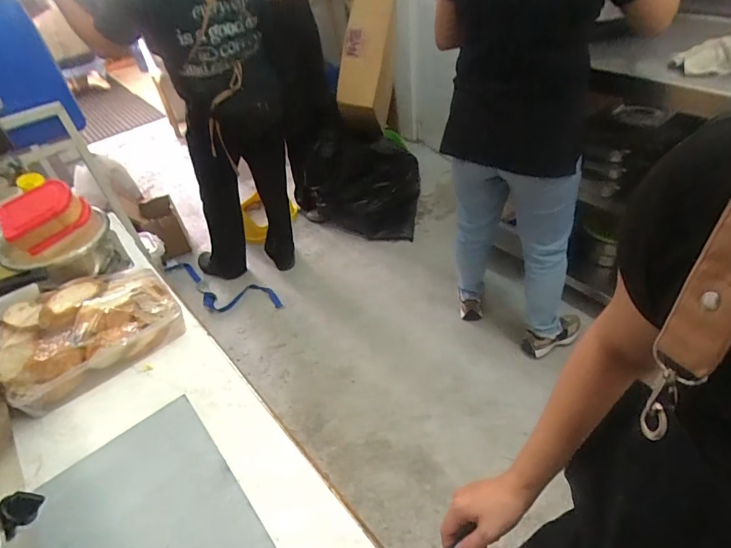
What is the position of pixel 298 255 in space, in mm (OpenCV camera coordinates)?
(-301, -80, 1982)

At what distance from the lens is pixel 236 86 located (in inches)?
57.67

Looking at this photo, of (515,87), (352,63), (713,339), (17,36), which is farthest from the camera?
(352,63)

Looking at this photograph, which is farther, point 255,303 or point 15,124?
point 255,303

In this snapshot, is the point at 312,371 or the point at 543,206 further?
the point at 312,371

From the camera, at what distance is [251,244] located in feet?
6.702

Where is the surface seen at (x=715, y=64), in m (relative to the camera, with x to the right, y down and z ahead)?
(0.802, -0.479, 1.011)

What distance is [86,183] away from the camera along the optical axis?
1.852 metres

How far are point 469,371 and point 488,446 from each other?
0.269 meters

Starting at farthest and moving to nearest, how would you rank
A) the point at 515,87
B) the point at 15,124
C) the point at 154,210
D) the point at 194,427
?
the point at 154,210 → the point at 15,124 → the point at 515,87 → the point at 194,427

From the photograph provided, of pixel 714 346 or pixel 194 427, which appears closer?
pixel 714 346

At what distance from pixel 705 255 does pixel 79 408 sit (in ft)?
2.756

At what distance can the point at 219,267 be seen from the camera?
1.907m

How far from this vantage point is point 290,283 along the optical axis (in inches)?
74.95

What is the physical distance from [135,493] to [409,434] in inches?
35.80

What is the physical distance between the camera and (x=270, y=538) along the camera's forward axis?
0.550 meters

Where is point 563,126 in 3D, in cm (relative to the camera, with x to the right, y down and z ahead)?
(55.2, -40.9, 123.0)

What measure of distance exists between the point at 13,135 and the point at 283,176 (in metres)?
1.021

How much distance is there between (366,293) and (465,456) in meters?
0.759

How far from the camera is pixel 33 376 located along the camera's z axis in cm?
67.1

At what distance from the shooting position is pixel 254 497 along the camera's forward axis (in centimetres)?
58.7

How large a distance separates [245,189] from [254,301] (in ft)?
2.861

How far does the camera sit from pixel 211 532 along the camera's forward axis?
0.563 metres
